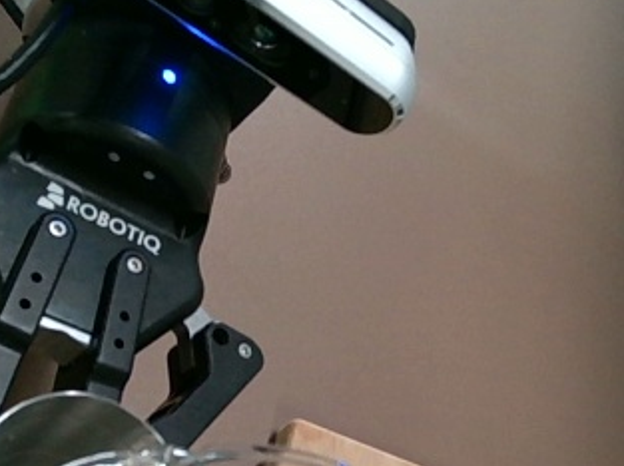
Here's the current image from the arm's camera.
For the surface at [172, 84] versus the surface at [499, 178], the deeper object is the surface at [499, 178].
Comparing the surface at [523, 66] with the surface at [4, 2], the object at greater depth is the surface at [523, 66].
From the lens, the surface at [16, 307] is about 0.183 m away.
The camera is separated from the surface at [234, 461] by 0.231 m.
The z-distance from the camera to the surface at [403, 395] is 0.421 m.
